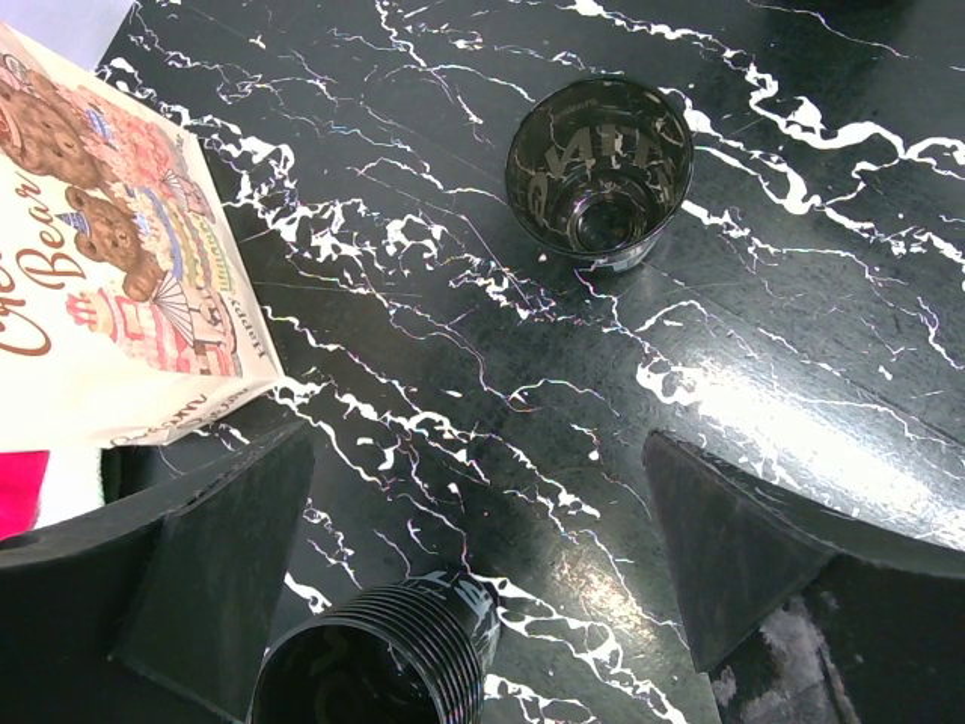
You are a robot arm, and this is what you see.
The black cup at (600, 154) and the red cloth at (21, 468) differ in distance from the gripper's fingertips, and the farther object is the red cloth.
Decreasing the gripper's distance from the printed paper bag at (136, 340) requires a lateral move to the left.
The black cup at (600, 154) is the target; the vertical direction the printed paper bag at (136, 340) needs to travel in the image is up.
